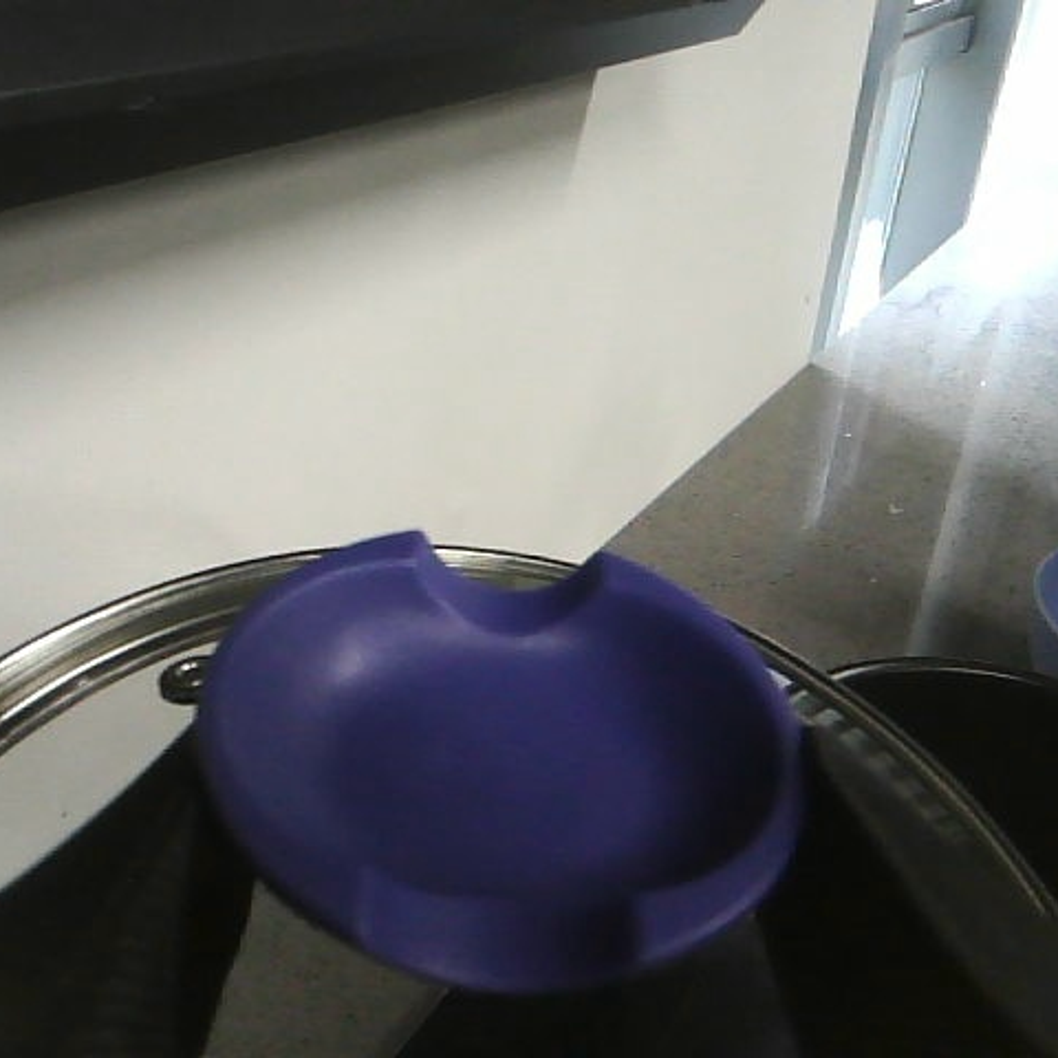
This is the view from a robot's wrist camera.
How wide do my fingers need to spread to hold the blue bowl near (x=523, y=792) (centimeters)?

about 5.6 cm

